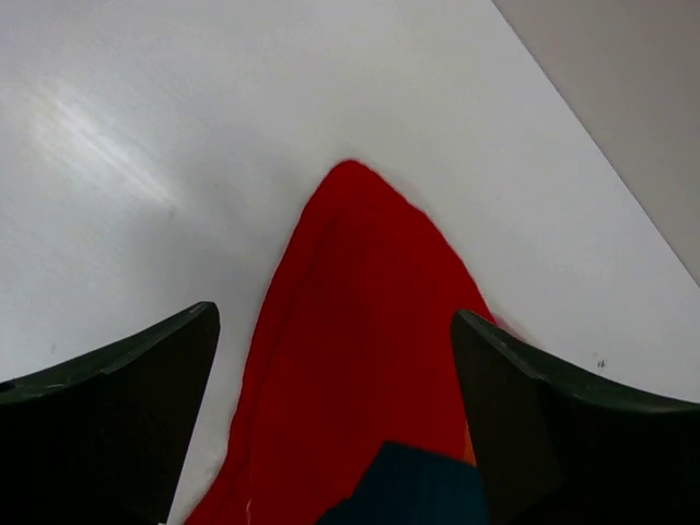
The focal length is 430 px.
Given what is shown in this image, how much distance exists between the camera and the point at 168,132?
262 mm

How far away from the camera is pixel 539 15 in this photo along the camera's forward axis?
302 mm

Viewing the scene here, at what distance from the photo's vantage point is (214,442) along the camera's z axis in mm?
296

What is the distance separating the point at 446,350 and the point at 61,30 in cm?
32.1

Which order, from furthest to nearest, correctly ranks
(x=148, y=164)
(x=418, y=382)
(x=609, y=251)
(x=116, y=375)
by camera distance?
(x=609, y=251) > (x=418, y=382) > (x=148, y=164) > (x=116, y=375)

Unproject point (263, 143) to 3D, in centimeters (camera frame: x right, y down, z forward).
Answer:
(-5.4, -8.1, 28.3)

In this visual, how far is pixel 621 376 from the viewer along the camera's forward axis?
453 millimetres

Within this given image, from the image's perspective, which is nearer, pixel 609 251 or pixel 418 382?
pixel 418 382

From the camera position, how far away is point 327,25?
0.283m

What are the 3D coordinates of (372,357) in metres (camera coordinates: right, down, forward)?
(0.020, 0.066, 0.311)

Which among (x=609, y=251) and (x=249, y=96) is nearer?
(x=249, y=96)

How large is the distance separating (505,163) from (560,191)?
6.7cm

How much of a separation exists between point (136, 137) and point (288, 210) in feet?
0.337

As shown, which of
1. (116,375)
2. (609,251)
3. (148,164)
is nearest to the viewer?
(116,375)

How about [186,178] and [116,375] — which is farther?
[186,178]

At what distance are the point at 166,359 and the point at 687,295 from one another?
0.552 m

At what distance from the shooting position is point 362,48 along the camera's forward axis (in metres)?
0.294

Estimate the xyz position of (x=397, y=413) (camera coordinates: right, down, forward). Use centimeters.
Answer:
(4.1, 11.2, 32.4)

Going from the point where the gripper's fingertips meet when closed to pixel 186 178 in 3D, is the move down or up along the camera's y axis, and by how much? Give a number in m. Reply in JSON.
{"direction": "up", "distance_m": 0.072}

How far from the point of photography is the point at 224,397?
0.300 metres

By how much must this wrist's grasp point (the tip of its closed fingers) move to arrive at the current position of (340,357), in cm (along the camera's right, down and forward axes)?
(0.3, 4.8, 15.5)

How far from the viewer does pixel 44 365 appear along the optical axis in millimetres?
260

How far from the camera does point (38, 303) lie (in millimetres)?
253

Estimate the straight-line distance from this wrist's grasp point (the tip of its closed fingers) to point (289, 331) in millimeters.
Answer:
150

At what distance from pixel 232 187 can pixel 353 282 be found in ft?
0.343

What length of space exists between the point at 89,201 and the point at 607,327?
1.541 ft

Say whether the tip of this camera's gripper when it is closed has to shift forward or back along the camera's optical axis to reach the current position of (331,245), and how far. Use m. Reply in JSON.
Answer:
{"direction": "forward", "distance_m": 0.148}
